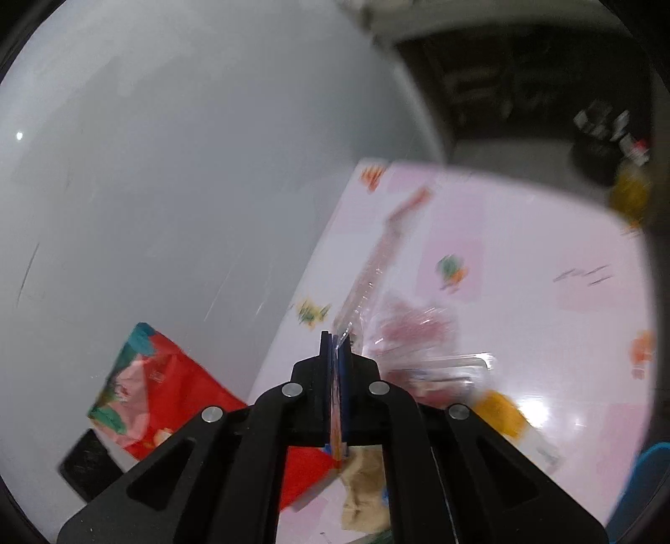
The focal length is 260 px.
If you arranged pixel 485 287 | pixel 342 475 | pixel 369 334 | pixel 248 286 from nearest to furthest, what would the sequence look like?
pixel 342 475, pixel 485 287, pixel 369 334, pixel 248 286

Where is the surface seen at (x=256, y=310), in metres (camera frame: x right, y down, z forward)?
(-0.136, 0.061, 0.451)

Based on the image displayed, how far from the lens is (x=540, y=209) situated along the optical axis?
0.283m

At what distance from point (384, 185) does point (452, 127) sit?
0.973m

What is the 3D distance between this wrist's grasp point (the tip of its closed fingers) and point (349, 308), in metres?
0.268

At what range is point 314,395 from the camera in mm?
79

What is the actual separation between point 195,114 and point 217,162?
9.5 centimetres

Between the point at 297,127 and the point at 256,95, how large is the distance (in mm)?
115

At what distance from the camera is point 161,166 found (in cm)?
28.8

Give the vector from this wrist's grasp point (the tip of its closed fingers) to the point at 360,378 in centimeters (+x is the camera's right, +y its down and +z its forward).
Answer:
(0.9, -0.1, -4.4)

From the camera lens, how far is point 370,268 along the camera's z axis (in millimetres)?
412

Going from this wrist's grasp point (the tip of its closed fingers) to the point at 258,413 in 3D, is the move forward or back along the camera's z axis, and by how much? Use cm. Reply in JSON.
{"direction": "back", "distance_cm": 6.5}

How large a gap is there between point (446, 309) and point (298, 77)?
54.1 centimetres

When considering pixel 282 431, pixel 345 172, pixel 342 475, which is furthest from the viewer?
pixel 345 172

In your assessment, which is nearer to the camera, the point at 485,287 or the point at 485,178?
the point at 485,287

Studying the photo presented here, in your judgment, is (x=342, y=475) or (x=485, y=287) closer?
(x=342, y=475)

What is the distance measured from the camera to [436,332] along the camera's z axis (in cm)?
30.2

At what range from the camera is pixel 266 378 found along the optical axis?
0.413 meters

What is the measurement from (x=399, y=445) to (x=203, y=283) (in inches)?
15.29

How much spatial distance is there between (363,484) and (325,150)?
0.608m

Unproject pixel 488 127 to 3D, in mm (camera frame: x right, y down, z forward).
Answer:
(864, -823, 1055)

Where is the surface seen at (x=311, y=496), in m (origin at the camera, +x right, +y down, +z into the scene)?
(-0.028, 0.301, 0.255)

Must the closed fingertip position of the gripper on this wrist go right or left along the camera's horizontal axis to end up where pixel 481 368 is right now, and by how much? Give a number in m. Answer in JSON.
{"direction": "right", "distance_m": 0.171}

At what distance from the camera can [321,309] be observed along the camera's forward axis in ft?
1.391

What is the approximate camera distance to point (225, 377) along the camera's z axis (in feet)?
1.350

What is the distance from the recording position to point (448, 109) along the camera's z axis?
102.0cm

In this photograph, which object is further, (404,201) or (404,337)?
(404,201)
